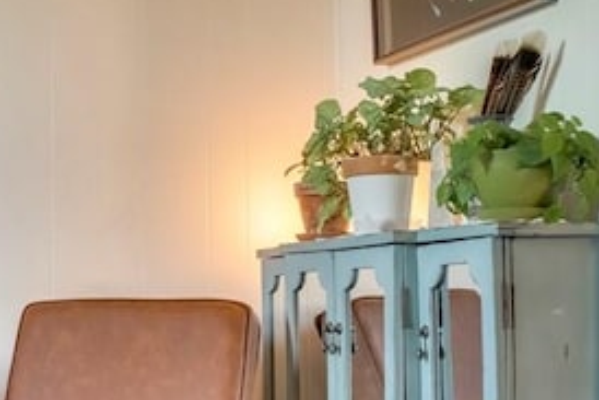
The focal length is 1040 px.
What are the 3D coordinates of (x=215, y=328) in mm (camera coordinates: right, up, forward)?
(-194, -297, 2374)

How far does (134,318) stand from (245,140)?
677 millimetres

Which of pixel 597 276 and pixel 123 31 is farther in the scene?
pixel 123 31

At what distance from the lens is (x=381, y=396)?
85.4 inches

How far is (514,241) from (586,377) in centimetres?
29

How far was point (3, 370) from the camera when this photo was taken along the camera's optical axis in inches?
103

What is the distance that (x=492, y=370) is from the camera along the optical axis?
6.14 ft

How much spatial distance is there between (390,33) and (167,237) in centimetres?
79

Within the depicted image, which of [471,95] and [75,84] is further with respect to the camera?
[75,84]

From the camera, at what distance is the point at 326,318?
2333mm

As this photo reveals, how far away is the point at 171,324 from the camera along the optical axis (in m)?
2.42

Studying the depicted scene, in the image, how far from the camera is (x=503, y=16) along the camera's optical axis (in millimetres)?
2333

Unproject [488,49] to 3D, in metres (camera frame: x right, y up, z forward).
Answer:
(0.42, 0.34, 2.42)

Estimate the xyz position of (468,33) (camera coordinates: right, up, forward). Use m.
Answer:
(0.39, 0.38, 2.47)

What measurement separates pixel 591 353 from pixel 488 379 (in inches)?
8.0

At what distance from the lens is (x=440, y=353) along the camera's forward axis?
6.62 ft

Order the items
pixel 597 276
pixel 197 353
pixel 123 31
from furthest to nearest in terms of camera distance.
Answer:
pixel 123 31
pixel 197 353
pixel 597 276

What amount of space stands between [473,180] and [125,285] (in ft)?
3.65

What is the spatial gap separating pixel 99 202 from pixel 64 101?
282 mm

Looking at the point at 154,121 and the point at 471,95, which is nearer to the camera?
the point at 471,95

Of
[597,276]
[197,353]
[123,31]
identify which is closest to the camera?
[597,276]

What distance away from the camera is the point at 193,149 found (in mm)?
2845

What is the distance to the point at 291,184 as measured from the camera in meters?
2.94
